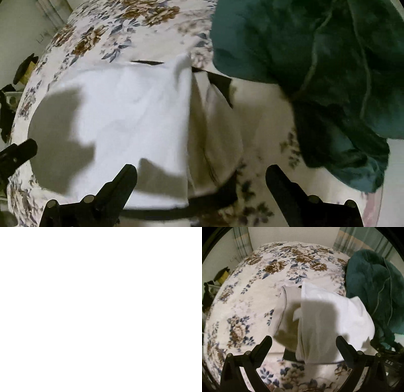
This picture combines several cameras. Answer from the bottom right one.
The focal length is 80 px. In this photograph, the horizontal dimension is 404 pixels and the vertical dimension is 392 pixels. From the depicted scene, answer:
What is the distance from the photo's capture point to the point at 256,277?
380mm

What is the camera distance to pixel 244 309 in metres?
0.303

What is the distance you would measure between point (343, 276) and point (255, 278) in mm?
582

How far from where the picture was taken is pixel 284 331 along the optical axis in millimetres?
134

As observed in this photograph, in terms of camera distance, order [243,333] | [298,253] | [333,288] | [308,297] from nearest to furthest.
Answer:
[308,297]
[243,333]
[333,288]
[298,253]

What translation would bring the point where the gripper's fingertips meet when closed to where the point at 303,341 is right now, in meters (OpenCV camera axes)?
(0.001, 0.011, -0.003)

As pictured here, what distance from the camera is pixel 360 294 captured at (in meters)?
0.329

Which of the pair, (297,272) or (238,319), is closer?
(238,319)

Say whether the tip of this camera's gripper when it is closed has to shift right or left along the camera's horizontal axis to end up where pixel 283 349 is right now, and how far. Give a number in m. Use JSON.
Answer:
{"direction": "left", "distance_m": 0.073}

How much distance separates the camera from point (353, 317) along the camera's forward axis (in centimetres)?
17.4

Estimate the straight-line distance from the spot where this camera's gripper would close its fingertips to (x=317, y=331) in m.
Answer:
0.030

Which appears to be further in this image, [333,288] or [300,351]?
[333,288]

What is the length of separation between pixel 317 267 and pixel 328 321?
44.2cm

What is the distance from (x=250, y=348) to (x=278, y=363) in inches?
5.32

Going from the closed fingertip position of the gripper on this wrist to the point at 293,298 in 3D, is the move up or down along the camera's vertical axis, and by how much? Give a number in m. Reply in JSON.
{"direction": "up", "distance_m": 0.066}

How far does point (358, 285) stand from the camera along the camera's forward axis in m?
0.324

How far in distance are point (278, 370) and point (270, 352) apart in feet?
0.260

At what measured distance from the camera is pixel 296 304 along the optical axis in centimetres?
15.4

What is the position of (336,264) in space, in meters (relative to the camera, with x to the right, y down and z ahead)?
(0.270, -0.402, 0.495)

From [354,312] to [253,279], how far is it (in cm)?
52.8

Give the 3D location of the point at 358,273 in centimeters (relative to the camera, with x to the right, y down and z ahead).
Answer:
(32.9, -23.8, 32.6)

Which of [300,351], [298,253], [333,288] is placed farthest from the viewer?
[298,253]

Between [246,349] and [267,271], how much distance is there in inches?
17.68

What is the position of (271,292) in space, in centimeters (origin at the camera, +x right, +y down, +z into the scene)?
(-15.6, -10.3, 34.7)

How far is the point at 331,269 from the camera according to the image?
45.5 centimetres

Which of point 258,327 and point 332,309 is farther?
point 258,327

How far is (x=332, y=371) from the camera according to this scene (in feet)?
0.846
